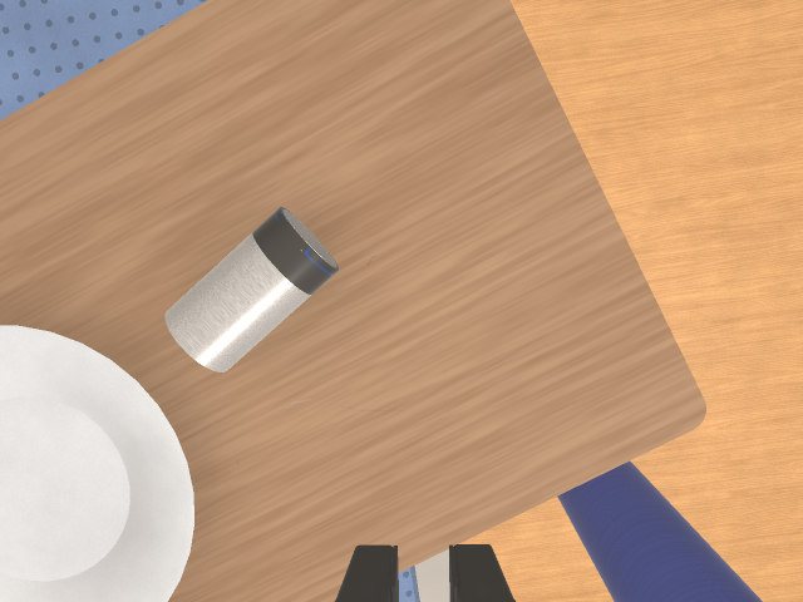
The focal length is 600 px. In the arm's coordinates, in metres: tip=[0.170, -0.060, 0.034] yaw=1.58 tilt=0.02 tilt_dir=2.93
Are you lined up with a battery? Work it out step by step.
Battery: pixel (250, 291)
Going straight down, the gripper lands at: (419, 413)
Gap right in the image ≈ -0.060 m
Gap up in the image ≈ 0.057 m
Image right, in the arm's axes = (cos(yaw), sin(yaw)) = (cos(1.58), sin(1.58)) = (-0.009, 1.000)
Image up, in the arm's axes = (-sin(yaw), cos(yaw)) = (-1.000, -0.009)
Move = gap right × image right + gap up × image up = -0.060 × (-0.009, 1.000) + 0.057 × (-1.000, -0.009) = (-0.056, -0.061) m
Target = tip + move = (0.170, -0.060) + (-0.056, -0.061) = (0.114, -0.121) m
Distance to move = √((-0.056)² + (-0.061)²) = 0.083 m
Lined up (within 0.02 m)? 0.083 ≥ 0.02, so no
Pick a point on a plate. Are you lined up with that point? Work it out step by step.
Plate: pixel (85, 478)
Going straight down, the gripper lands at: (419, 413)
Gap right in the image ≈ -0.143 m
Gap up in the image ≈ -0.026 m
Image right, in the arm's axes = (cos(yaw), sin(yaw)) = (cos(1.58), sin(1.58)) = (-0.009, 1.000)
Image up, in the arm's axes = (-sin(yaw), cos(yaw)) = (-1.000, -0.009)
Move = gap right × image right + gap up × image up = -0.143 × (-0.009, 1.000) + (-0.026) × (-1.000, -0.009) = (0.027, -0.143) m
Target = tip + move = (0.170, -0.060) + (0.027, -0.143) = (0.197, -0.203) m
Distance to move = √(0.027² + (-0.143)²) = 0.146 m
Lined up (within 0.02 m)? 0.146 ≥ 0.02, so no
